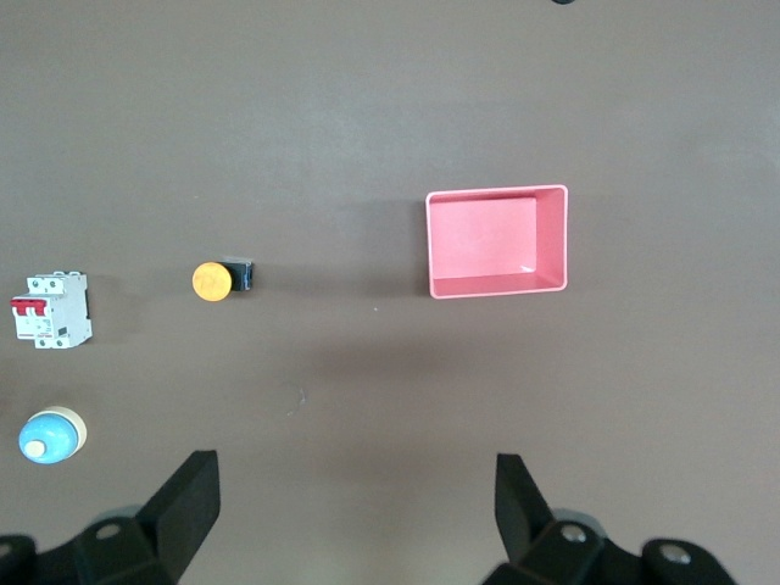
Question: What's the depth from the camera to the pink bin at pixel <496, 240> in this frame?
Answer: 55.1 cm

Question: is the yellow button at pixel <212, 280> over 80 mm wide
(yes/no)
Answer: No

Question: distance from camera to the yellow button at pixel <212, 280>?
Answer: 46.1 cm

